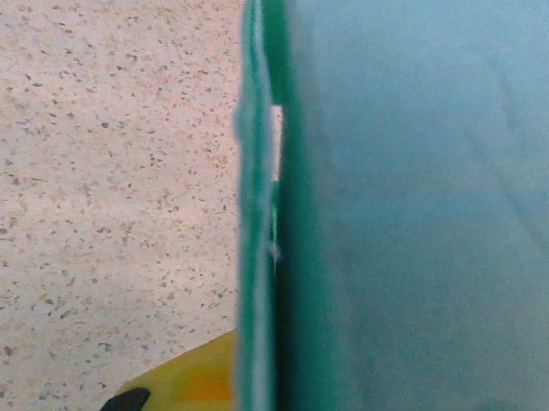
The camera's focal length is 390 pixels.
Distance from camera to pixel x=67, y=345: does it exceed 15 inches?
Options: No | Yes
No
Give me the range from the camera to pixel x=14, y=368.
Options: 5.8 inches | 3.2 inches
5.8 inches
From the camera, how far is pixel x=6, y=247?
Options: 32.9 inches | 10.6 inches | 6.0 inches | 18.7 inches
6.0 inches
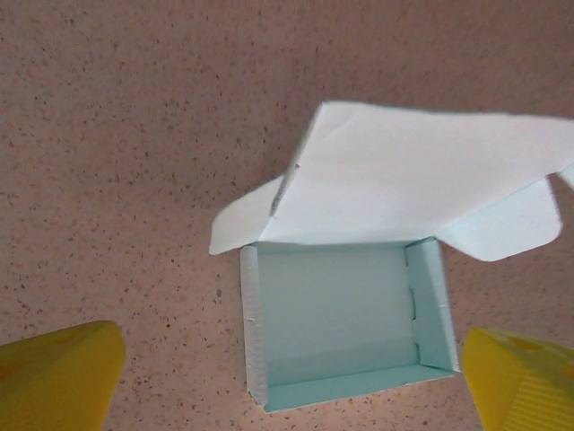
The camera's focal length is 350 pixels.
Distance from camera to pixel x=402, y=282: does it exceed 20 inches?
Options: No | Yes
No
Give me the range from the camera to pixel x=39, y=92.
Options: 6.7 inches | 10.1 inches | 15.3 inches | 23.0 inches
10.1 inches
From the camera, how far is pixel x=464, y=41?
Options: 23.2 inches | 15.4 inches
15.4 inches
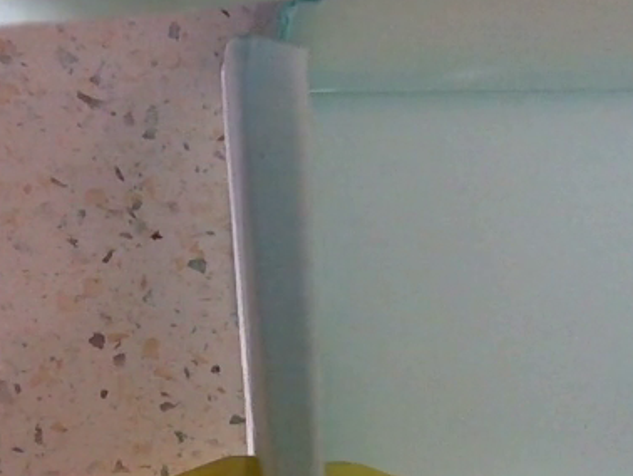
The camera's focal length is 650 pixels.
Distance from camera to pixel x=238, y=471: does it exceed 5 inches?
Options: Yes | No
No
Give me the range from the camera to pixel x=82, y=144.
Options: 7.0 inches | 22.2 inches | 12.4 inches | 3.9 inches
3.9 inches
From the camera, how far is pixel x=526, y=398?
Options: 4.6 inches | 2.5 inches | 0.8 inches | 1.4 inches
4.6 inches
